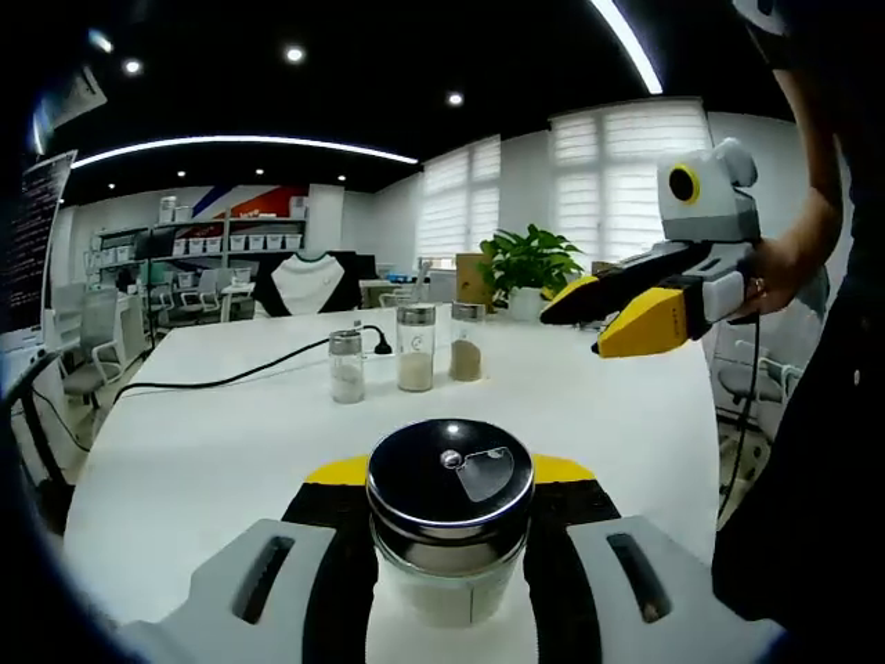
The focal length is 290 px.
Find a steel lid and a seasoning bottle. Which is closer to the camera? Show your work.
Steel lid: at (447, 480), depth ~ 7.3 cm
Seasoning bottle: at (416, 318), depth ~ 39.0 cm
Comparison: 7.3 < 39.0
Closer to the camera: steel lid
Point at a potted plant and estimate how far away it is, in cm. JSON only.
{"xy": [530, 269], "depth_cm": 99.1}
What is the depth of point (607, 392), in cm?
42.3
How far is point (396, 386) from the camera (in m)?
0.426
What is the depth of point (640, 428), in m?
0.300
